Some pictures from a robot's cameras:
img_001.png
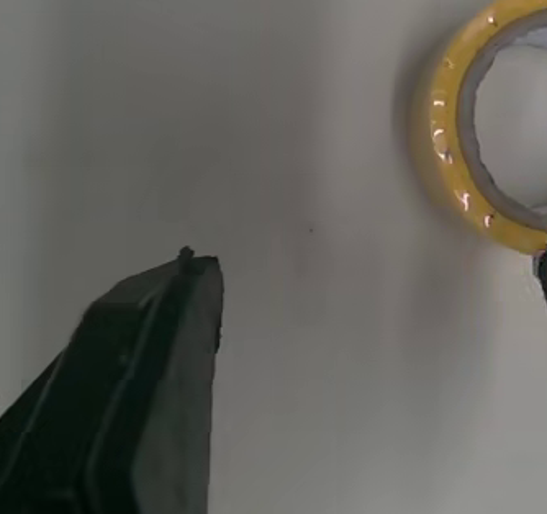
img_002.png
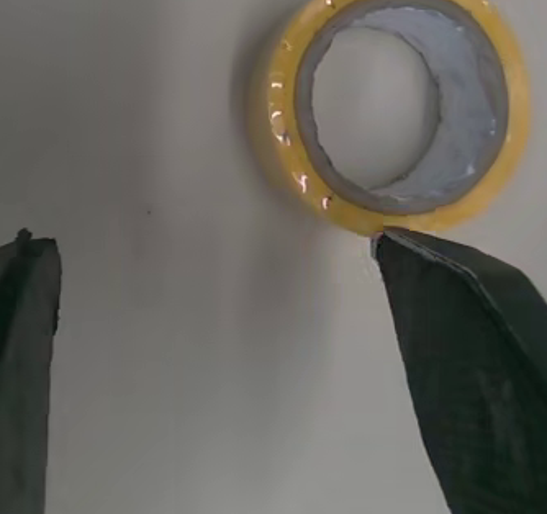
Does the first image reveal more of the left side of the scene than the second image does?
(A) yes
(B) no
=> (A) yes
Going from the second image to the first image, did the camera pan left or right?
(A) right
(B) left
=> (B) left
